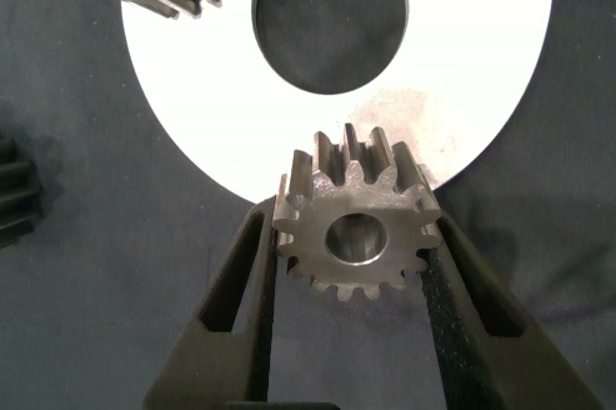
estimated width of the larger gear near (x=357, y=210): 4.0 centimeters
the larger gear near (x=357, y=210) depth (from camera): 9.9 centimeters
